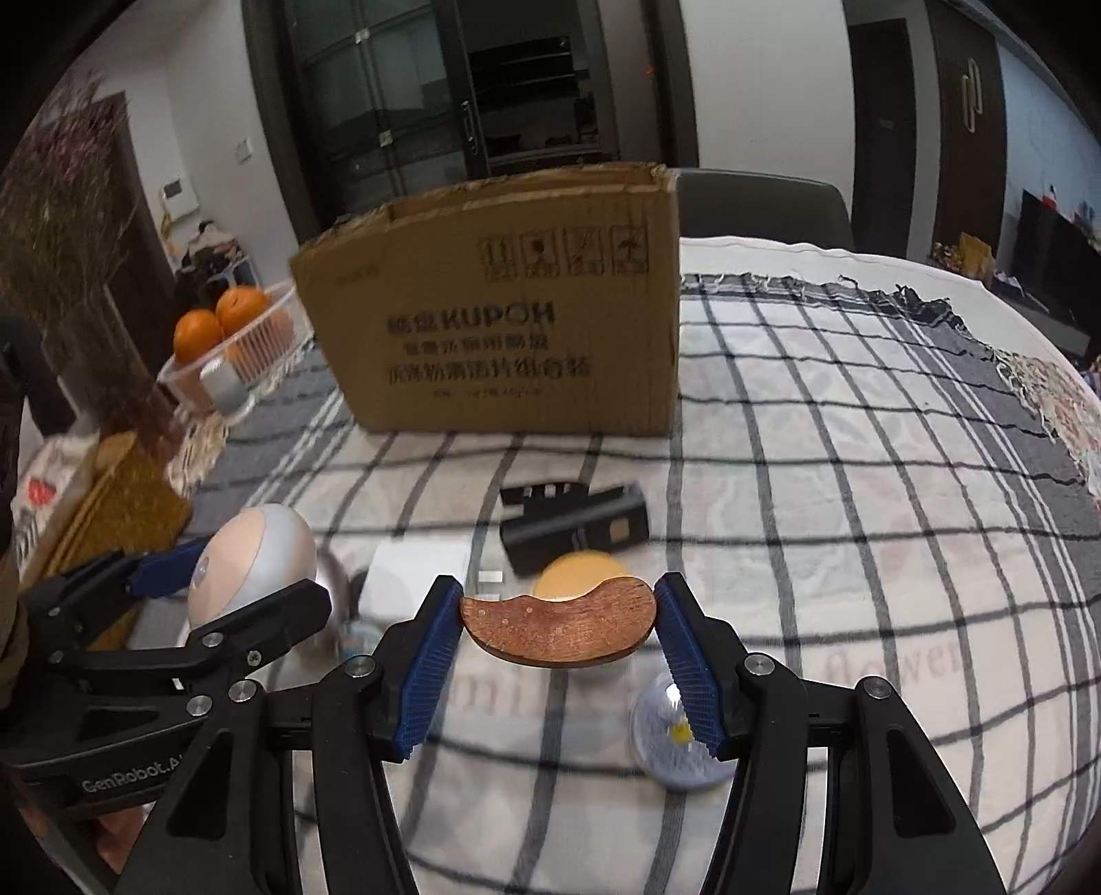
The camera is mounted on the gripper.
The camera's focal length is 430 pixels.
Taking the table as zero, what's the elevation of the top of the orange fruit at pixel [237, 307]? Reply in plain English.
Its top is 114 mm up.
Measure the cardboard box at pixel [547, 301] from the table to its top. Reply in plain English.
Its top is 151 mm up.
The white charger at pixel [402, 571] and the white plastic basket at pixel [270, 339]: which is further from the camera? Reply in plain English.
The white plastic basket is deeper.
